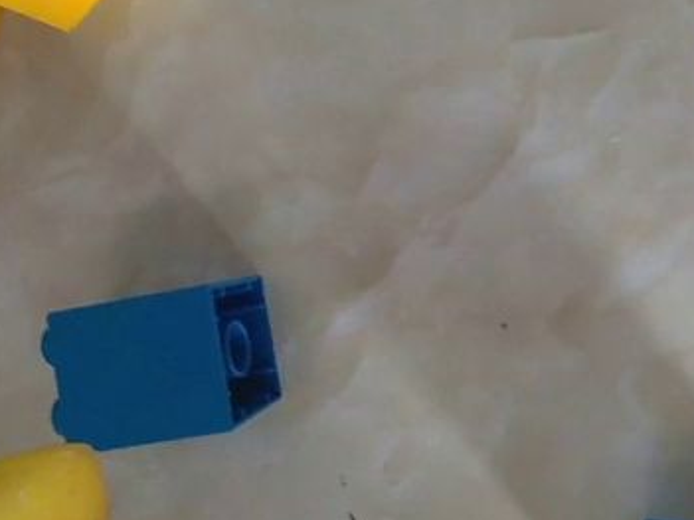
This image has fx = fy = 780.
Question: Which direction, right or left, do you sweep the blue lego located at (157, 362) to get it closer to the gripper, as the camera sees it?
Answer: Right

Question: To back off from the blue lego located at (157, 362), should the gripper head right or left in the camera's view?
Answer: Right

